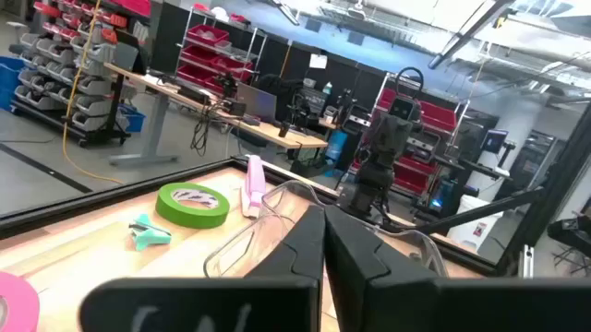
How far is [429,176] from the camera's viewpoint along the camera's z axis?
461.8 cm

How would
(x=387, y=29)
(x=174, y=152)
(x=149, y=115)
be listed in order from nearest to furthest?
(x=174, y=152) < (x=149, y=115) < (x=387, y=29)

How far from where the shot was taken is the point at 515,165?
4117mm

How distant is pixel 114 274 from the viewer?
1.088ft

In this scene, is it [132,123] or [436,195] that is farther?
[436,195]

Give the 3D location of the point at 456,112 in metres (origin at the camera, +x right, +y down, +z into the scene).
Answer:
(2.351, -0.843, 4.406)

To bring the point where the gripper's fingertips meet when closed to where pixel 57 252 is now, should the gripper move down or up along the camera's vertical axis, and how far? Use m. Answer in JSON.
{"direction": "down", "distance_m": 0.075}

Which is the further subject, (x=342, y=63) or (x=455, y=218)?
(x=342, y=63)

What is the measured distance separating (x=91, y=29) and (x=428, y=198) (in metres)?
4.15

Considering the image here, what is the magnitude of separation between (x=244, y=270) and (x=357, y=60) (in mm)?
4917

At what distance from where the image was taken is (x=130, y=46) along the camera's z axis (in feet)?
7.77

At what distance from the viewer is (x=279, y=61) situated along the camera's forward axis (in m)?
5.14

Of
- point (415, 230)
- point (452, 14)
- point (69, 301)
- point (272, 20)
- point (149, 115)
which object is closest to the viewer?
point (69, 301)

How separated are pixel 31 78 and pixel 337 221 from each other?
12.032 feet

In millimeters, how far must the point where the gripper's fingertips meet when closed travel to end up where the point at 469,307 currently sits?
76

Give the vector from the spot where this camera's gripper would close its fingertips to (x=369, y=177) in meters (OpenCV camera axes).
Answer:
(0.166, 0.002, 0.625)

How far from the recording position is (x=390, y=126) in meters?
0.55

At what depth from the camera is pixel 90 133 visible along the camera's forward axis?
270.6 cm

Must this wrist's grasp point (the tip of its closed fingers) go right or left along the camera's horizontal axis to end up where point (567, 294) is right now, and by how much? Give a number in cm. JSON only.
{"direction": "right", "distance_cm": 2.1}

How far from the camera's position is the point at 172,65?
517.6 centimetres

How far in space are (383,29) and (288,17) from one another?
157.6cm

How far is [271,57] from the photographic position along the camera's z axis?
5158 mm

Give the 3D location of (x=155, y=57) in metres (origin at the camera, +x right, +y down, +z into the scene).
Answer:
(-2.486, -1.944, 5.184)

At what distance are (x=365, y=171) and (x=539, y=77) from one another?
4.86 metres

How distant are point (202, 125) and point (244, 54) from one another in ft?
11.32

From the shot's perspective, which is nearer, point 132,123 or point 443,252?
point 443,252

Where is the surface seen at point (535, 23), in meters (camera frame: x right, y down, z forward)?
(2.776, -1.703, 3.464)
